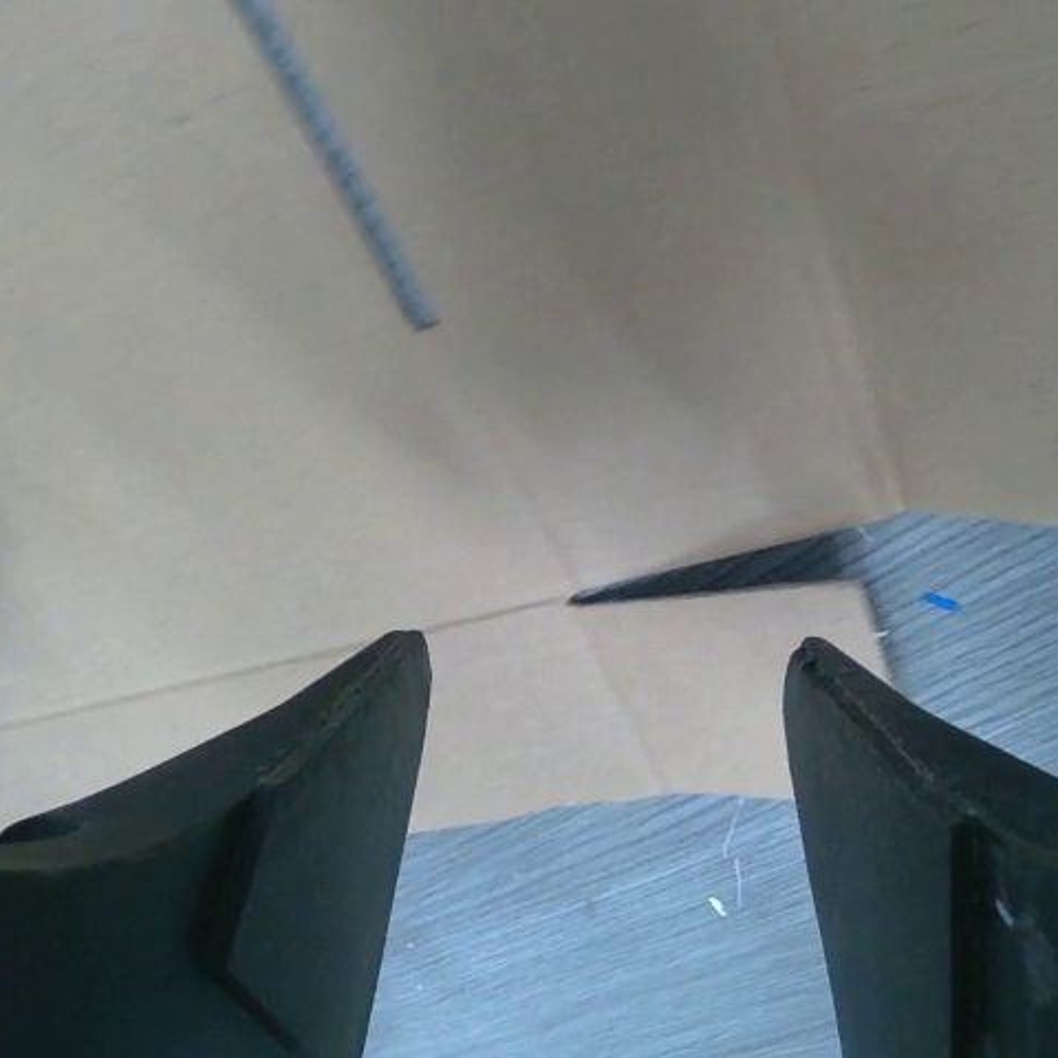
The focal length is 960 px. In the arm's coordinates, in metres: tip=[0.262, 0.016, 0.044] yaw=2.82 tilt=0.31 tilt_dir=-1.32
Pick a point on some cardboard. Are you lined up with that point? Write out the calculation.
Cardboard: at (847, 247)
Going straight down, the gripper lands at: (635, 528)
Gap right in the image ≈ 0.031 m
Gap up in the image ≈ 0.055 m
Image right, in the arm's axes = (cos(yaw), sin(yaw)) = (cos(2.82), sin(2.82)) = (-0.949, 0.316)
Image up, in the arm's axes = (-sin(yaw), cos(yaw)) = (-0.316, -0.949)
Move = gap right × image right + gap up × image up = 0.031 × (-0.949, 0.316) + 0.055 × (-0.316, -0.949) = (-0.047, -0.042) m
New position = tip + move = (0.262, 0.016) + (-0.047, -0.042) = (0.215, -0.026) m
Length of the move = √((-0.047)² + (-0.042)²) = 0.063 m
Lined up (within 0.02 m)? 0.063 ≥ 0.02, so no
